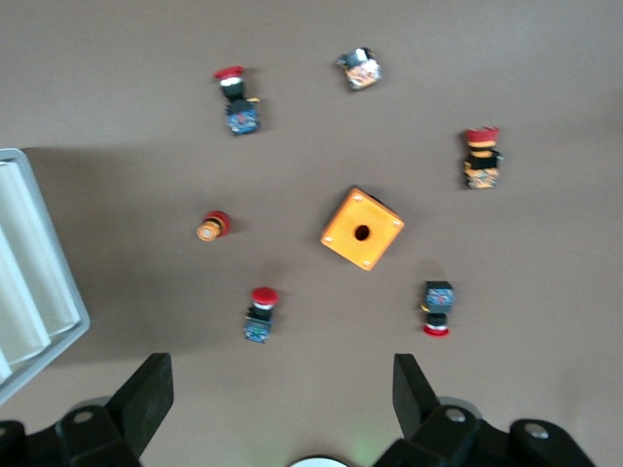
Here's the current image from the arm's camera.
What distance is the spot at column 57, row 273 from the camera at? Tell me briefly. It's about 55.4 centimetres away.
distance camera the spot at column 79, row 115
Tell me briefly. It's about 50.3 centimetres away.
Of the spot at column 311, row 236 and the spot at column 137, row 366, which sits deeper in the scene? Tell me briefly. The spot at column 137, row 366 is the farther one.
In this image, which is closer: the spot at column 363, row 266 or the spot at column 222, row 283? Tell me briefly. The spot at column 363, row 266, it seems.
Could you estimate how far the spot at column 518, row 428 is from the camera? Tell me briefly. Depth: 9.9 centimetres.
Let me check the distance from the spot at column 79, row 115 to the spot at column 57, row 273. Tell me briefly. It's about 23.3 centimetres.
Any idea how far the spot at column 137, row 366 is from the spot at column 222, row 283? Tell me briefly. About 22.1 centimetres.
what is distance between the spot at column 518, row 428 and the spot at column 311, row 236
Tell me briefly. Estimated: 45.1 centimetres.
